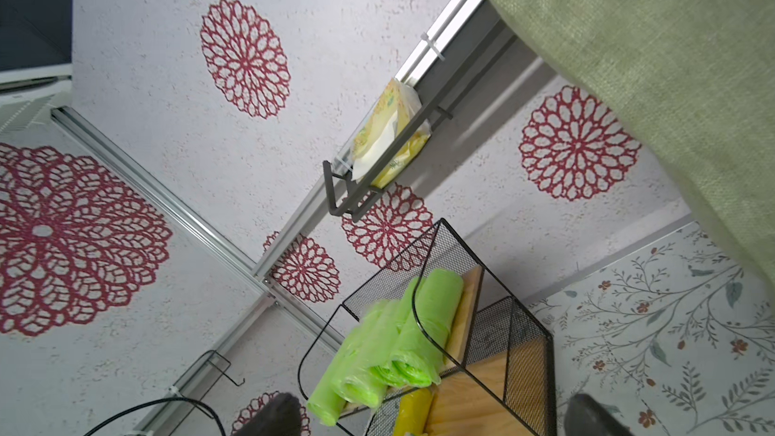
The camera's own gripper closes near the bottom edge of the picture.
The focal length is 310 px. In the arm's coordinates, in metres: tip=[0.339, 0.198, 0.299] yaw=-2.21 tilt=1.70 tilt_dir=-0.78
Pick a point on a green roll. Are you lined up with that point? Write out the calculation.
Green roll: pixel (418, 360)
Going straight down, the gripper lands: below the image
Error right in the image ≈ -0.111 m
Error up in the image ≈ 0.209 m
Image right, in the arm's axes = (cos(yaw), sin(yaw)) = (cos(-2.21), sin(-2.21)) = (-0.597, -0.803)
Image up, in the arm's axes = (-sin(yaw), cos(yaw)) = (0.803, -0.597)
Move = error right * image right + error up * image up = -0.111 * (-0.597, -0.803) + 0.209 * (0.803, -0.597) = (0.234, -0.036) m
Goal = tip + move = (0.339, 0.198) + (0.234, -0.036) = (0.573, 0.162) m
Distance to move = sqrt(0.234^2 + (-0.036)^2) = 0.237 m
Lined up (within 0.02 m)? 0.237 >= 0.02, so no
